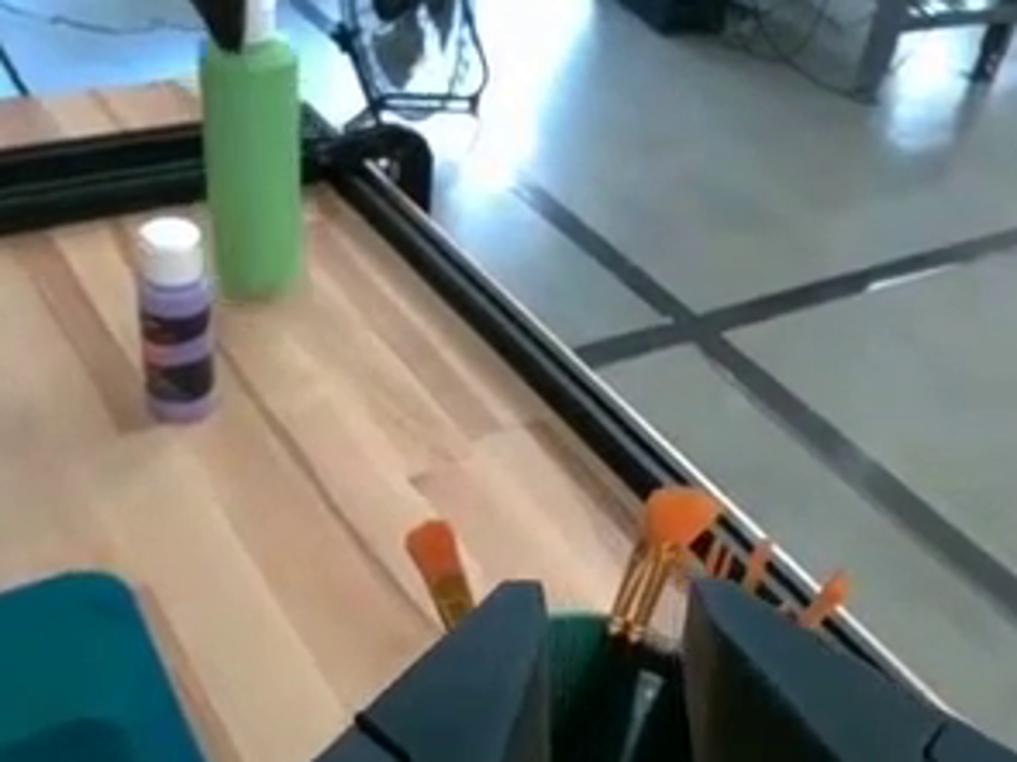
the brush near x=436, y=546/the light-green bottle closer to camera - The brush.
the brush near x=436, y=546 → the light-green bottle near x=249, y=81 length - 354 mm.
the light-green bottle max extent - 149 mm.
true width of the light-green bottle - 47 mm.
